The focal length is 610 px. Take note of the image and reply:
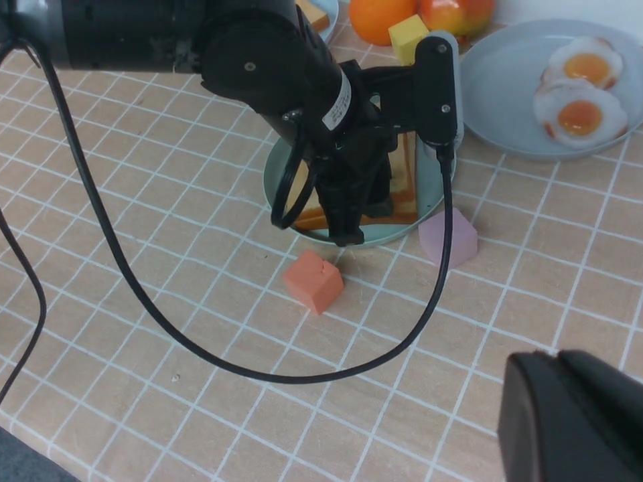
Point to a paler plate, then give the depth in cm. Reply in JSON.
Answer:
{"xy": [508, 74], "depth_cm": 64.0}

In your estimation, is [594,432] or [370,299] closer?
[594,432]

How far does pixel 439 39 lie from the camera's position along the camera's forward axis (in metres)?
0.401

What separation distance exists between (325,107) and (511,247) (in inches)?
9.34

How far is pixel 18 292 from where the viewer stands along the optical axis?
0.610 metres

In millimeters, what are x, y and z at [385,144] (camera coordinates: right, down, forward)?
(46, -70, 441)

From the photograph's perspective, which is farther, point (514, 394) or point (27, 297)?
point (27, 297)

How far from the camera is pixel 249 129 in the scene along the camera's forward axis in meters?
0.675

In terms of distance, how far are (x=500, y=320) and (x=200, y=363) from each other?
10.03 inches

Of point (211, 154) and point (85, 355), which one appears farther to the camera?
point (211, 154)

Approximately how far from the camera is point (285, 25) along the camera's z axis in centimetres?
31.4

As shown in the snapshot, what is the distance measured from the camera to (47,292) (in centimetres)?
60.3

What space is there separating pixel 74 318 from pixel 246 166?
231 mm

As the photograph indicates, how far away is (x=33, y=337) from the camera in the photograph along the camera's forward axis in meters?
0.572

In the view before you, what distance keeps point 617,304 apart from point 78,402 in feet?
1.495

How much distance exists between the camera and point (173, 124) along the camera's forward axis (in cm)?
70.5

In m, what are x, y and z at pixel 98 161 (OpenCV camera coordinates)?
(-0.257, -0.091, 0.696)

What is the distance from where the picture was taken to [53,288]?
1.979 feet
